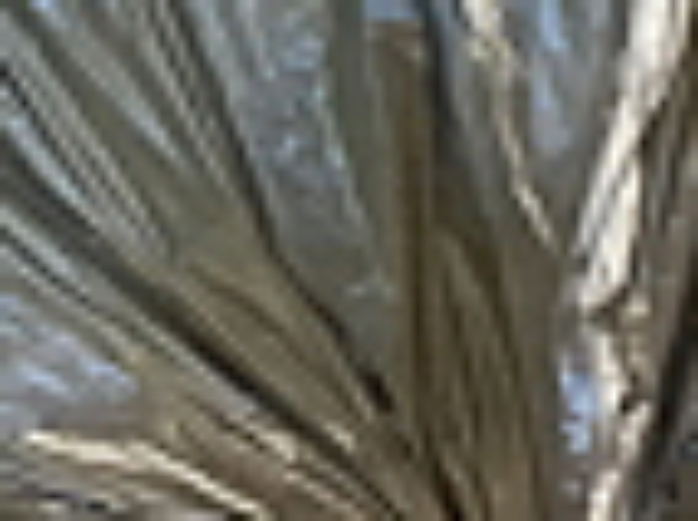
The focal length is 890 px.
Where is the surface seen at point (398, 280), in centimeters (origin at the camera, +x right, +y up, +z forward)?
(0.7, -0.3, 13.0)

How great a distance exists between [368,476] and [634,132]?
0.064 metres

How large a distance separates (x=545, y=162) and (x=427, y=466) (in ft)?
0.159

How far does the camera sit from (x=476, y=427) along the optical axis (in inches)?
5.14

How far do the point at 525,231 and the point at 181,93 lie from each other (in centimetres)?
5.3

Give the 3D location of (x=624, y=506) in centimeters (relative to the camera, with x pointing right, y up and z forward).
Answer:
(4.0, -3.6, 13.0)

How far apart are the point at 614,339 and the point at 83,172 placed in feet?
0.262

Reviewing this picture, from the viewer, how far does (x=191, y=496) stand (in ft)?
0.448

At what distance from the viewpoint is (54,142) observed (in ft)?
0.434

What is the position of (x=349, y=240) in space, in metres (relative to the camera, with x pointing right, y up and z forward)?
(0.000, 0.003, 0.128)

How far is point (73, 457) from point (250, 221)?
0.045 meters

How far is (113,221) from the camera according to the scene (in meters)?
0.130

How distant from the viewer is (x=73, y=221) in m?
0.130

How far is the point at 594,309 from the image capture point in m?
0.126

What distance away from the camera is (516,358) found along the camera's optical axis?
5.03 inches

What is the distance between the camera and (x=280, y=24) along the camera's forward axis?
0.140 metres

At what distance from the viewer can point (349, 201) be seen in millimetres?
127

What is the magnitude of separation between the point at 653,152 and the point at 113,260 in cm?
7.9
